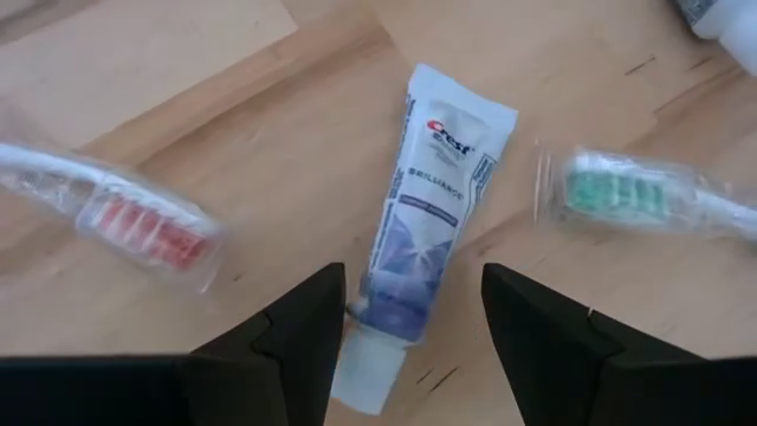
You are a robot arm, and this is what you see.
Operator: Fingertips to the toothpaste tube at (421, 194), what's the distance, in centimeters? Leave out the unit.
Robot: 2.5
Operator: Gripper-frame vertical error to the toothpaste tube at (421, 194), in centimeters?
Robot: 2.4 up
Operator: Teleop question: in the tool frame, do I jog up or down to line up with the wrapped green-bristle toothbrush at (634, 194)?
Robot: up
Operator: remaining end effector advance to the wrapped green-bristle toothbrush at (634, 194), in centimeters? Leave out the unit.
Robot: 1.4
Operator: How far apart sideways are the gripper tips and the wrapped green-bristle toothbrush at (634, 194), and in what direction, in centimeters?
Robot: 6.6 to the right
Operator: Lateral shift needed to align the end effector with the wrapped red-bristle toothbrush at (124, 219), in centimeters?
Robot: 8.3 to the left
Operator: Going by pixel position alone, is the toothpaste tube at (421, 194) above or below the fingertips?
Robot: above
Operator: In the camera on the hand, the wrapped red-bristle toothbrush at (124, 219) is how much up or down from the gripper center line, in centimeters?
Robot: 1.8 up
